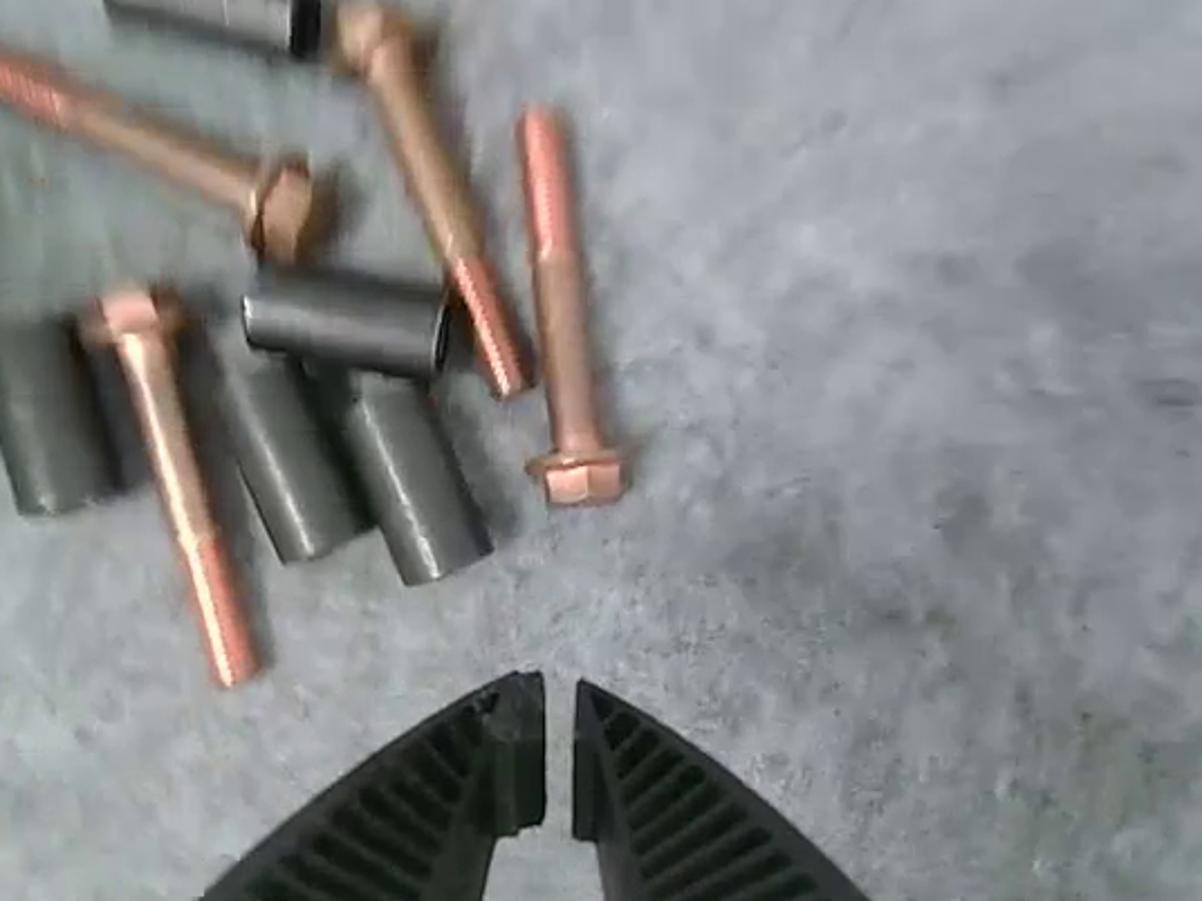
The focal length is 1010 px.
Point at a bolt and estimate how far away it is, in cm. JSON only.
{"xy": [559, 303], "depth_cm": 19.0}
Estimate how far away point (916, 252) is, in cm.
20.7
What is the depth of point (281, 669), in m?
0.195
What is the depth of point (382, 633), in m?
0.197
